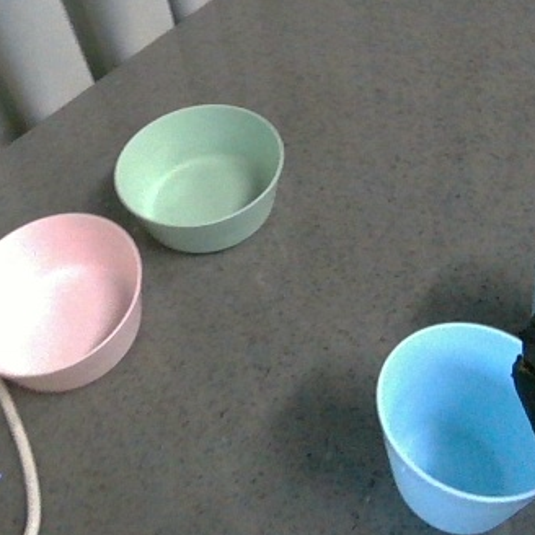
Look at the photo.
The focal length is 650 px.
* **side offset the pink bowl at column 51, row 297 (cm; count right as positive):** -10
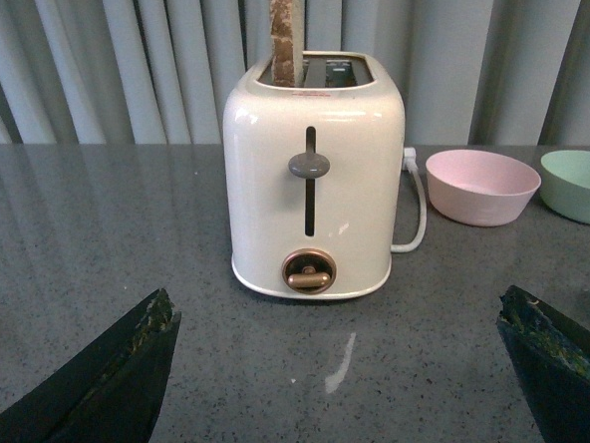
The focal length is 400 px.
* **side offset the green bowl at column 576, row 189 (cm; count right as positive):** 28
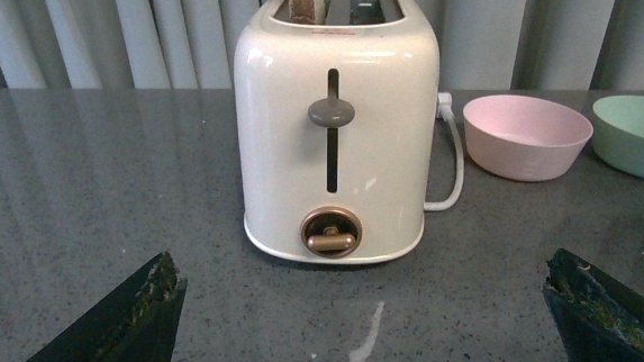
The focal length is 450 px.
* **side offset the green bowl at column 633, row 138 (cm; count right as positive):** 28
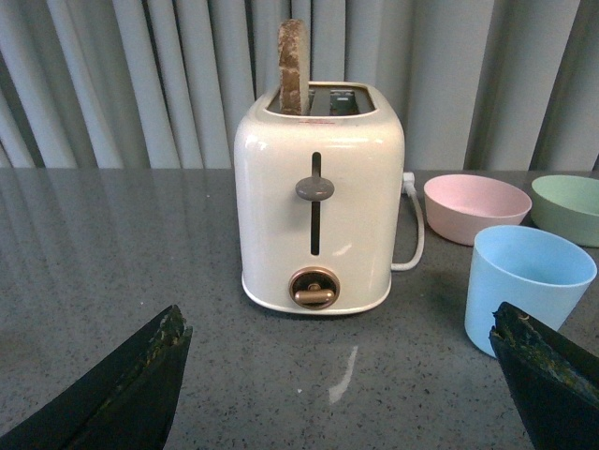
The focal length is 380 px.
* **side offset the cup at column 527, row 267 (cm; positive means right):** 18
